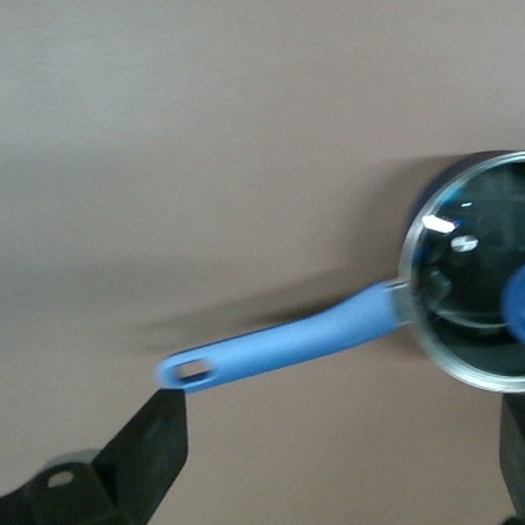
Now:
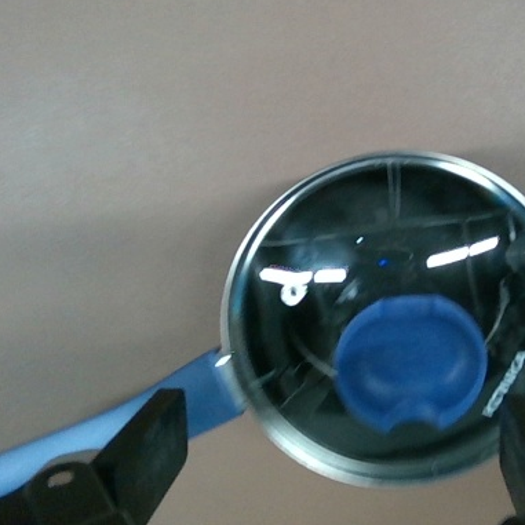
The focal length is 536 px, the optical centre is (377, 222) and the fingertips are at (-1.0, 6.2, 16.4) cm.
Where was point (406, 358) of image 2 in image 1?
out of view
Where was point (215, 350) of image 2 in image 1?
[389, 279]
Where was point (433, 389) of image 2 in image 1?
out of view
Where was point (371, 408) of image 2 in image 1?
[523, 328]
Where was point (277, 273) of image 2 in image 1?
[450, 228]
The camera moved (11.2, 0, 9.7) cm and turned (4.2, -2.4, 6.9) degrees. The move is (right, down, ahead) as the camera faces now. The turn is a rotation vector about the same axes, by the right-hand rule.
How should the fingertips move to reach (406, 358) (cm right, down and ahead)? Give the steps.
Same point in image 1: out of view, so can't triangulate
Estimated depth ~ 21.4 cm
Right of the camera = (x - centre x) * depth / focal length = (406 - 377) * 21.4 / 536 = 1.2 cm
Down from the camera = (y - centre y) * depth / focal length = (358 - 222) * 21.4 / 536 = 5.4 cm
From the fingertips = (right, down, depth) - fingertips = (1.2, 5.4, 21.4) - (-1.0, 6.2, 16.4) = (2.2, -0.8, 5.0) cm
Is that point where the fingertips would close? no
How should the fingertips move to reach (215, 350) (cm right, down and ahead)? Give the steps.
Same point in image 1: (389, 279)
Lens distortion: small
With the camera's turn undone = (389, 279) rotated by (-4.2, 2.4, -6.9) degrees = (421, 316)
Disparity in x = 421 - 215 = 206 px
Pixels from centre = 421 - 377 = 44 px
Depth = (focal length * move right - pixels from centre * move ahead) / disparity = (536 * 11.2 - 44 * 9.7) / 206 = (6003.2 - 426.8) / 206 = 5576.4 / 206 = 27.1 cm
Right of the camera = (x - centre x) * depth / focal length = (215 - 377) * 27.1 / 536 = -8.2 cm
Down from the camera = (y - centre y) * depth / focal length = (350 - 222) * 27.1 / 536 = 6.5 cm
From the fingertips = (right, down, depth) - fingertips = (-8.2, 6.5, 27.1) - (-1.0, 6.2, 16.4) = (-7.2, 0.3, 10.7) cm
Is that point where the fingertips would close? no
